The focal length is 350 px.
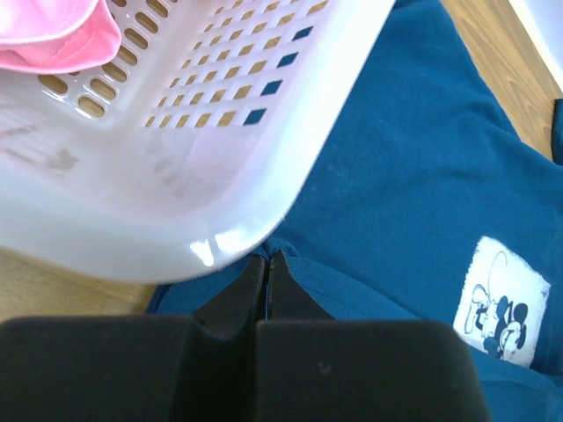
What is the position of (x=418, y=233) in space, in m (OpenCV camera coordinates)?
(0.109, 0.015, 0.278)

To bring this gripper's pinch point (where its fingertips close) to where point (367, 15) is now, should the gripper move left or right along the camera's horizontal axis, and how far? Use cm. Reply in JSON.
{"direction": "right", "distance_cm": 2.9}

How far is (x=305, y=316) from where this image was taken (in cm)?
7.9

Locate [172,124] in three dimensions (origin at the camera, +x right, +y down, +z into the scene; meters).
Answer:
(-0.044, -0.036, 0.137)

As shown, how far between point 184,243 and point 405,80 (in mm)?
243

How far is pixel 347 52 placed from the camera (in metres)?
0.089

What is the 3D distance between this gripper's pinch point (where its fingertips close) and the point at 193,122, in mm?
63

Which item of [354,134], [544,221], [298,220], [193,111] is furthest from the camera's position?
[544,221]

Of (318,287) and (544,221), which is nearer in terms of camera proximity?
(318,287)

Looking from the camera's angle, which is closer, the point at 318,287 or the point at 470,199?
the point at 318,287

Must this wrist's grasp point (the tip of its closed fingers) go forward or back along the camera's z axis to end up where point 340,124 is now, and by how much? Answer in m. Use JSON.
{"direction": "forward", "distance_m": 0.076}

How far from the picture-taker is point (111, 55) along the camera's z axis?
14.2cm

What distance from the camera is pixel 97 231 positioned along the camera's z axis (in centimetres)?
6.1

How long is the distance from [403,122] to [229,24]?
0.510 feet

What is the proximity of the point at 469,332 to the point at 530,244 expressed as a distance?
0.139 meters

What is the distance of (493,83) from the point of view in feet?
1.088

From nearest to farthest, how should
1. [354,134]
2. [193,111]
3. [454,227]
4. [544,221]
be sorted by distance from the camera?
[193,111], [354,134], [454,227], [544,221]

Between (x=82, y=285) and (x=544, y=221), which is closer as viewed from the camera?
(x=82, y=285)

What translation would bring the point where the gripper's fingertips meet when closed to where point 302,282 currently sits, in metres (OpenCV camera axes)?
(0.017, 0.022, 0.058)

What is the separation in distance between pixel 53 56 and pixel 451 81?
11.04 inches

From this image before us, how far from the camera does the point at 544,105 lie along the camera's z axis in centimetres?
39.6

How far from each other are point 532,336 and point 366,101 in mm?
364

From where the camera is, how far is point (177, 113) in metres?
0.140

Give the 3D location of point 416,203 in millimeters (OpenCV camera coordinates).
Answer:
(106, -9, 273)

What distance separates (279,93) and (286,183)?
1.01 inches

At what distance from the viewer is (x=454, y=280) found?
31.1cm

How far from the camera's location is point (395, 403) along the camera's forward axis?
2.8 cm
